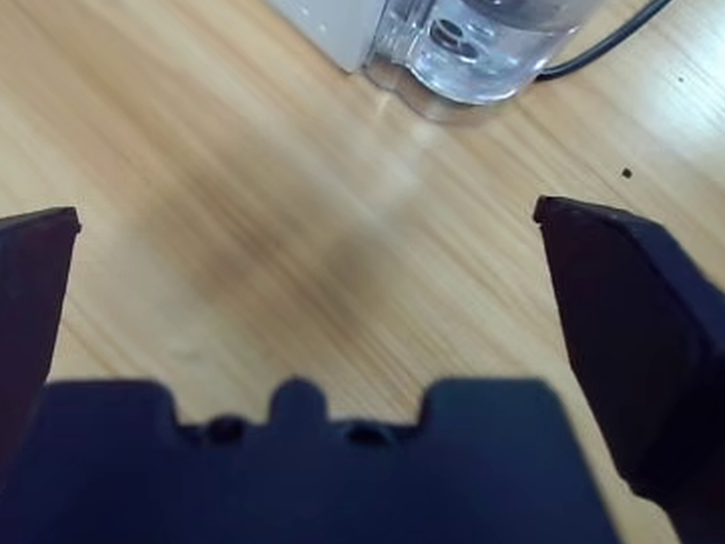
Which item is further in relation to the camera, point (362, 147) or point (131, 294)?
point (362, 147)

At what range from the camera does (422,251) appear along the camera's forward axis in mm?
290

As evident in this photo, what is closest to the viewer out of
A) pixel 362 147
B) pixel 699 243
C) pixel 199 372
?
pixel 199 372

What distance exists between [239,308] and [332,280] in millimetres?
45

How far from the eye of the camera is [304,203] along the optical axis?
0.28 metres

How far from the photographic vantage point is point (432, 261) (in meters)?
0.29

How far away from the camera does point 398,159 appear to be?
0.30 meters

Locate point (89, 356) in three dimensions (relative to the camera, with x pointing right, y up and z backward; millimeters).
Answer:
(-120, -37, -254)

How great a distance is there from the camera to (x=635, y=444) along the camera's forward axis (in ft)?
0.30

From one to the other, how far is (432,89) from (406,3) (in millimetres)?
51

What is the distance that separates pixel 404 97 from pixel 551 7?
99 mm

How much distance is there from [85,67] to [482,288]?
22.1 centimetres

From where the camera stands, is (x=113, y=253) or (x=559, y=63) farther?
(x=559, y=63)

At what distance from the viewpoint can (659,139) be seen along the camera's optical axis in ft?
1.06

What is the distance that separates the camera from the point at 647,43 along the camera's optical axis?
33.2 centimetres

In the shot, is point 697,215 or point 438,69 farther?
point 697,215

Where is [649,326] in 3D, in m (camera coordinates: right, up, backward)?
(0.040, -0.008, -0.090)

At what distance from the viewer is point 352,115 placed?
29.6 centimetres

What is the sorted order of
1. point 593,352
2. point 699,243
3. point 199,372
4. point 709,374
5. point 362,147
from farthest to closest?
point 699,243 > point 362,147 > point 199,372 > point 593,352 > point 709,374

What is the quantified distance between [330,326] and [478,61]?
0.13 m

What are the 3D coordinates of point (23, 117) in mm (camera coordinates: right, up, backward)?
(-161, 74, -266)

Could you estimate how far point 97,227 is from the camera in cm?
26.3

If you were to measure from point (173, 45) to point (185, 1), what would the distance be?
0.085 ft
